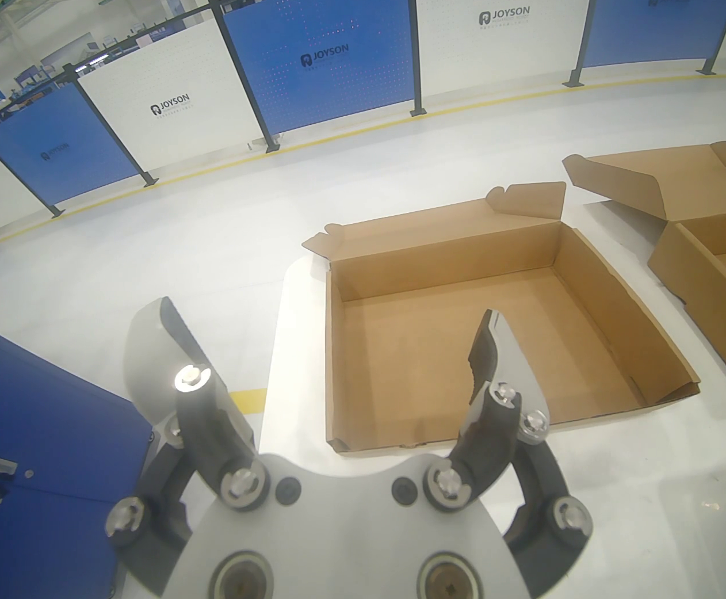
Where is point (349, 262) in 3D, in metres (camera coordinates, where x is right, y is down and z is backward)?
(-0.019, -0.052, -0.383)

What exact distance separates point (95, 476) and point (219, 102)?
320.4 centimetres

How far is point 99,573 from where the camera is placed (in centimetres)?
74.0

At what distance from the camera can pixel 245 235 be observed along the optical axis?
6.595 ft

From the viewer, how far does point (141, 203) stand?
2.83 m

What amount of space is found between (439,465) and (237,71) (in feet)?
11.18

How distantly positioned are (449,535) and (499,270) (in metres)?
0.39

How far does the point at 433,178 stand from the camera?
2009mm

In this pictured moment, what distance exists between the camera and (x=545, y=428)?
0.250 feet

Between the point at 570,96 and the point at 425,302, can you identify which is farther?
the point at 570,96

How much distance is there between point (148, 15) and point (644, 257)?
152.47 inches

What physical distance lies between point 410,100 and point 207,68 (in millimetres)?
1971

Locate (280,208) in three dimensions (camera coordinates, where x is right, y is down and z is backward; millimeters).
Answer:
(-660, -732, -2169)

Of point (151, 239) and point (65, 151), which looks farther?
point (65, 151)

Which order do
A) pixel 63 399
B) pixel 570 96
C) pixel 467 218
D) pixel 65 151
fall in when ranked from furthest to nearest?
pixel 65 151 → pixel 570 96 → pixel 63 399 → pixel 467 218

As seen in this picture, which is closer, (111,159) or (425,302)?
(425,302)

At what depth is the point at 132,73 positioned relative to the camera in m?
2.30

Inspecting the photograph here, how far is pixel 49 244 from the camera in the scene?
274.5 cm

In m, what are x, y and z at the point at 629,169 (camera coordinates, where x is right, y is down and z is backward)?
(0.373, -0.182, -0.371)

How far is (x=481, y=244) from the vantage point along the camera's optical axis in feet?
1.22

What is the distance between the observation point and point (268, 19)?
2.10 meters

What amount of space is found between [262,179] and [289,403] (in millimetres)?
2729

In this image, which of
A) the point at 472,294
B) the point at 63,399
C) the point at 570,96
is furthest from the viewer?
the point at 570,96
